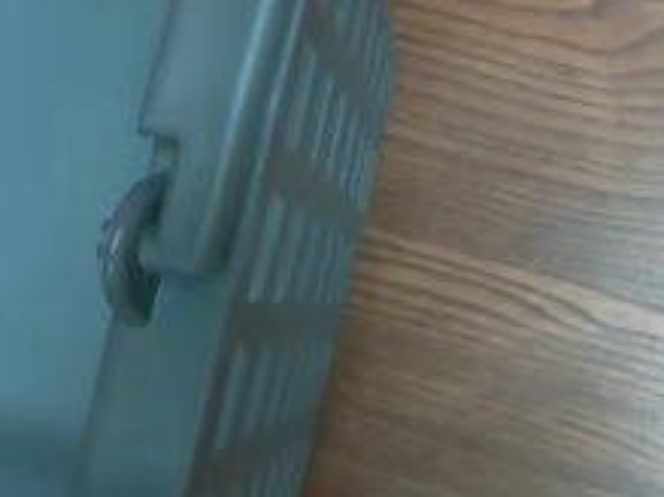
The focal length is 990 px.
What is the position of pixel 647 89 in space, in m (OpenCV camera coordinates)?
(0.132, -0.067, 0.402)

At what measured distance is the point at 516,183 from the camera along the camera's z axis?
41.0 centimetres

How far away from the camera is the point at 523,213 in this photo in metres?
0.408

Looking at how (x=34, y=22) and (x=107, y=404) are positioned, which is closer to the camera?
(x=107, y=404)

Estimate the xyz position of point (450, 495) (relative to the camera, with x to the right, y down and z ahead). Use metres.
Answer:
(0.049, 0.103, 0.403)

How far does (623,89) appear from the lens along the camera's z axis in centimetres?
40.4

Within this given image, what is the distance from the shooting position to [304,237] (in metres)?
0.288

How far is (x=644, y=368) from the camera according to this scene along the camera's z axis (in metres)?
0.390

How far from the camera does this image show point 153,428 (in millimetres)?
151

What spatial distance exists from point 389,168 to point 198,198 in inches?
11.06

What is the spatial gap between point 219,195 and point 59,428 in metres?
0.318

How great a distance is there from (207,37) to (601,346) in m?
0.285

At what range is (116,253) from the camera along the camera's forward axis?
0.147 meters

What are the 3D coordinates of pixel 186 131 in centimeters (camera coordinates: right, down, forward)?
(-2.0, -1.6, 14.9)

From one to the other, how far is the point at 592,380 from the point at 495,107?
0.122m

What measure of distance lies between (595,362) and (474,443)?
0.061m

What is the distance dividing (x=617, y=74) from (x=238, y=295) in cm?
29.1

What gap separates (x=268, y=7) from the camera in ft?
0.490

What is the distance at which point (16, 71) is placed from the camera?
0.459 metres
